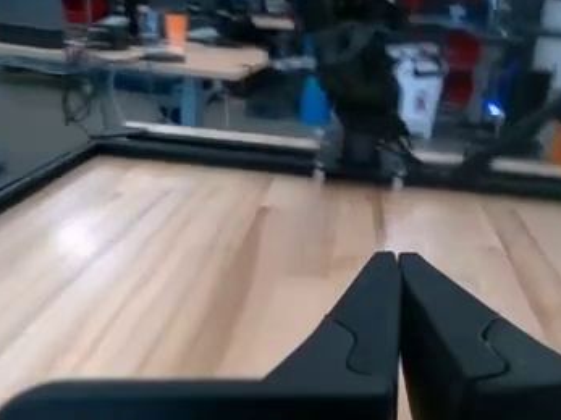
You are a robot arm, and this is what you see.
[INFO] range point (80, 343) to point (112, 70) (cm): 173.7
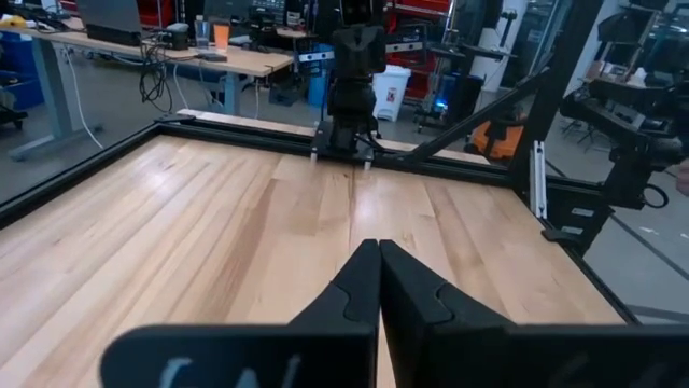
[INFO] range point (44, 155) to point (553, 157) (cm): 439.3
